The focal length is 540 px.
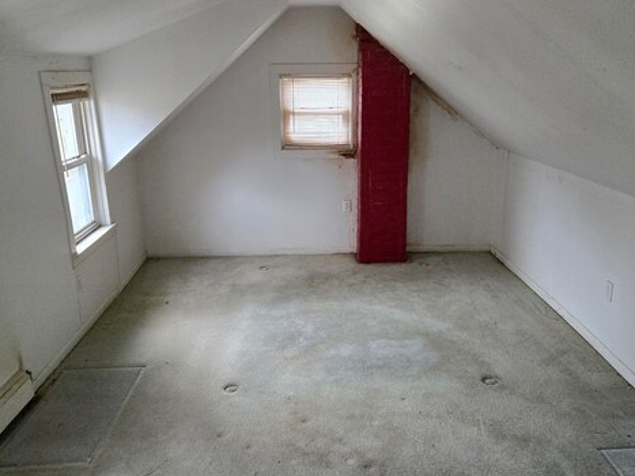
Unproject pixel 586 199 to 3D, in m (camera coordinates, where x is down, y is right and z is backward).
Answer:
(-0.25, 1.75, -3.49)

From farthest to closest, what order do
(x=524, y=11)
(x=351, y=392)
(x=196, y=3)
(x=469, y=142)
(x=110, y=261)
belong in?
1. (x=469, y=142)
2. (x=110, y=261)
3. (x=196, y=3)
4. (x=351, y=392)
5. (x=524, y=11)

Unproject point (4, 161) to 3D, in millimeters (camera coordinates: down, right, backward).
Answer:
(-394, -1606, -2760)

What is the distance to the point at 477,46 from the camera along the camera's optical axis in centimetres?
236

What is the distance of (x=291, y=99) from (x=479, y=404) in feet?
10.5

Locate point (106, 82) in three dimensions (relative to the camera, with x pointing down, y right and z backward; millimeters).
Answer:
(-1167, -1582, -4049)

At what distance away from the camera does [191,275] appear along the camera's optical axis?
4770 millimetres

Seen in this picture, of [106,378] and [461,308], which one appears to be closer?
[106,378]

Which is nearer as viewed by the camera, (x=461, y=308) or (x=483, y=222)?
(x=461, y=308)

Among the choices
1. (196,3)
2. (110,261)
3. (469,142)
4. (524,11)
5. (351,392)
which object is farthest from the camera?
(469,142)

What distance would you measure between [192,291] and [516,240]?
111 inches

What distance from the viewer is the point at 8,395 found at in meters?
2.67

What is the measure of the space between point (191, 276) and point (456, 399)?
2.70 metres

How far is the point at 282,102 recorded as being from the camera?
194 inches

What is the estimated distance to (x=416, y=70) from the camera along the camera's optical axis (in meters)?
4.36

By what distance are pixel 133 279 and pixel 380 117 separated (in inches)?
101

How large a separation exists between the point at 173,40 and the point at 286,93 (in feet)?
4.09

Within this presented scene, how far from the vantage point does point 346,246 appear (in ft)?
17.4

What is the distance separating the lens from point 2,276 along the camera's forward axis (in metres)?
2.70

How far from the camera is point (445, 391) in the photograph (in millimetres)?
2927

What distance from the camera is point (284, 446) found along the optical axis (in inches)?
98.4

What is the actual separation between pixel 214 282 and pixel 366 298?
134 centimetres

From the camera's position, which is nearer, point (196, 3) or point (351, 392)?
point (351, 392)
